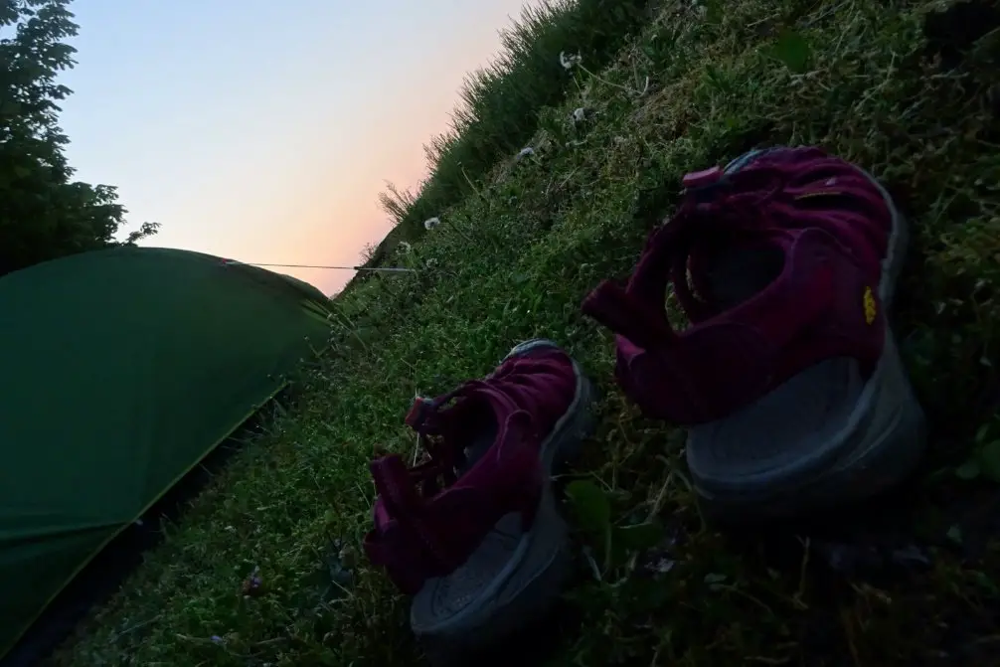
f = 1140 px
<question>i need the depth for point (931, 283)
Answer in millimeters. Reply in plain English.</question>
<answer>The camera depth at point (931, 283) is 617 mm.</answer>
<question>Find which of point (654, 352) and point (926, 181) lies farther from the camera. Reply in plain English.</question>
<answer>Between point (654, 352) and point (926, 181), the one lying at greater depth is point (926, 181).</answer>
<question>Please compute the straight-line distance between the pink hiking shoe located at (773, 334) and point (926, 181). Answer in millimeters. Reply in plain English.</question>
<answer>The pink hiking shoe located at (773, 334) and point (926, 181) are 237 mm apart.</answer>
<question>what depth is point (853, 432) at
Answer in millimeters. Reply in plain English.</question>
<answer>Relative to the camera, point (853, 432) sits at a depth of 518 mm.</answer>
<question>How far is the pink hiking shoe located at (773, 334) from where the picture was taken (millimeters)? Reply in plain English.</question>
<answer>The z-distance from the camera to the pink hiking shoe located at (773, 334) is 521 mm.</answer>
<question>what is distance between point (853, 432) and point (654, 352)
Answer in millimeters. Reply in plain English.</question>
<answer>Measured point to point, point (853, 432) and point (654, 352) are 97 mm apart.</answer>
